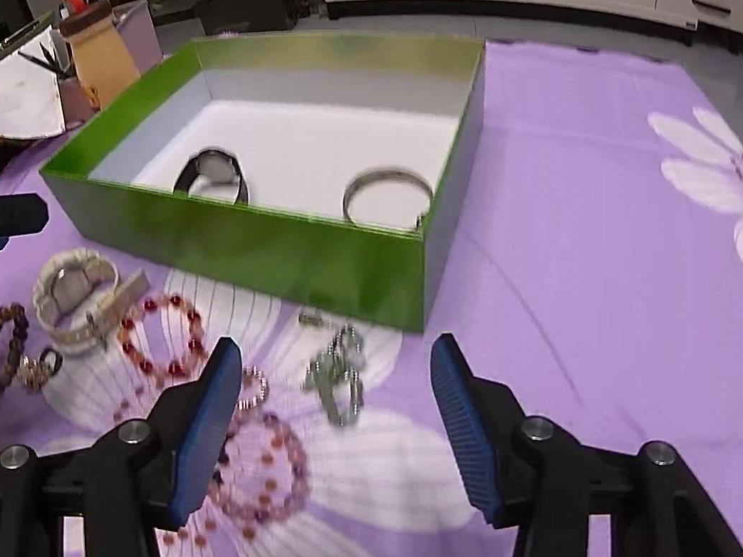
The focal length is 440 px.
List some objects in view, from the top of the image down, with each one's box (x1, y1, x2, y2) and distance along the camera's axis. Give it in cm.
1. green cardboard box: [42, 32, 484, 333], 38.3 cm
2. black wristwatch: [174, 149, 249, 204], 31.9 cm
3. metal bangle: [342, 167, 435, 230], 29.8 cm
4. white strap watch: [33, 249, 150, 355], 26.1 cm
5. metal bangle: [237, 367, 270, 413], 21.6 cm
6. beaded bracelet: [207, 412, 310, 540], 18.6 cm

